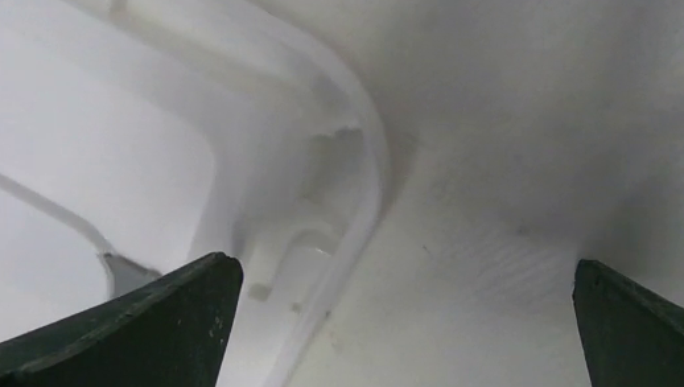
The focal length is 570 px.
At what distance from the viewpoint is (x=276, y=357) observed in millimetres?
188

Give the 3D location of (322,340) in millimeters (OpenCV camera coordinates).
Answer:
(-5, 46, 182)

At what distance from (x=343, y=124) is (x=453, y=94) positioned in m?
0.028

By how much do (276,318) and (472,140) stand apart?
0.085m

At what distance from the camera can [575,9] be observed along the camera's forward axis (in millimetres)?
115

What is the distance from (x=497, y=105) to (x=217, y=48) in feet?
0.226

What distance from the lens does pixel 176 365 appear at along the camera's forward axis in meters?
0.119

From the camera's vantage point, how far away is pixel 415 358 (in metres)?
0.174

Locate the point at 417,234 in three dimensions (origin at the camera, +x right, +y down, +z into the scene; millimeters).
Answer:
(21, 11, 153)

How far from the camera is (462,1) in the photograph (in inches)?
4.82

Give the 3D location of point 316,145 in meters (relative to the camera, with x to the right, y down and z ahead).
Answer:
(-0.006, -0.012, 0.149)

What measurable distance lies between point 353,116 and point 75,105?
0.078 metres

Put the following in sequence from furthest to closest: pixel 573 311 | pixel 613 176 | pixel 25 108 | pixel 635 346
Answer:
pixel 25 108 → pixel 573 311 → pixel 613 176 → pixel 635 346

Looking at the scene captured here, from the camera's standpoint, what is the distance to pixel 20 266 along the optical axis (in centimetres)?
20.3

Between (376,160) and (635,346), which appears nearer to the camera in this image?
(635,346)

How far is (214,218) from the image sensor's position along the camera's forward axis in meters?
0.169

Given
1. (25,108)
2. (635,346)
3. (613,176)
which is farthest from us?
(25,108)

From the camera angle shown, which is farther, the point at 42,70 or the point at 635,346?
the point at 42,70

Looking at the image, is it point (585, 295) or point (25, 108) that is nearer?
point (585, 295)

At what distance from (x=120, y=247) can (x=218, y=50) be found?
0.248ft

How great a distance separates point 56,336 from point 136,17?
0.083m

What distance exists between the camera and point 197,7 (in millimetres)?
141

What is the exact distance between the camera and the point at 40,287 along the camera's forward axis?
8.09 inches
